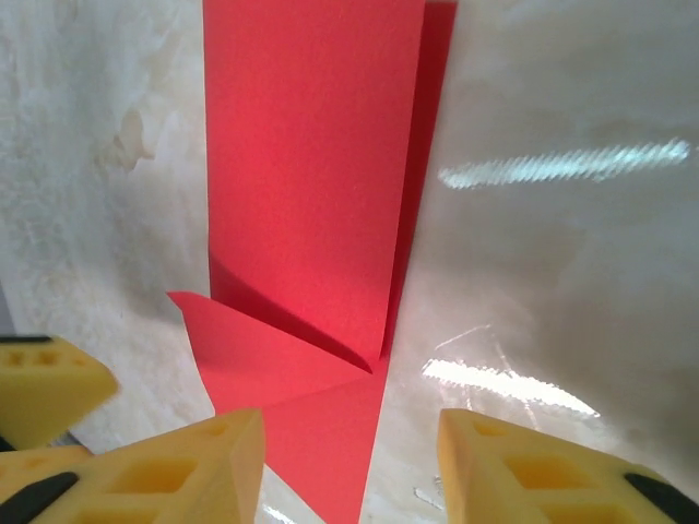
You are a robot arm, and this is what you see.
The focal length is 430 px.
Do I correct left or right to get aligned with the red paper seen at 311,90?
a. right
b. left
b.
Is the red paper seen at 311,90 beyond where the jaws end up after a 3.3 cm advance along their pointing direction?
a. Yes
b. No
a.
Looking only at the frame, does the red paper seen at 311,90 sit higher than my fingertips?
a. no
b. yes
b.
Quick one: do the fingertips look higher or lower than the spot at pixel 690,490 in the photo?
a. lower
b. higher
b.
